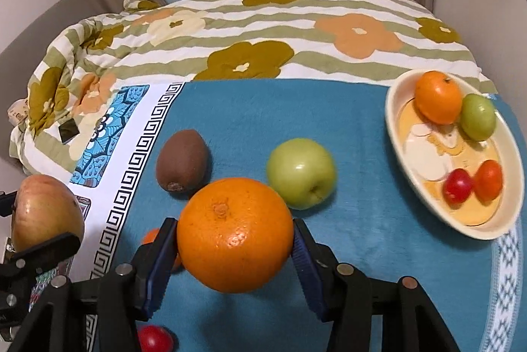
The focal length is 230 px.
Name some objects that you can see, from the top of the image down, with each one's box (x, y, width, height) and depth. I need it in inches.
- brown kiwi: [155, 129, 54, 64]; 7.9 in
- green apple: [266, 138, 71, 72]; 6.1 in

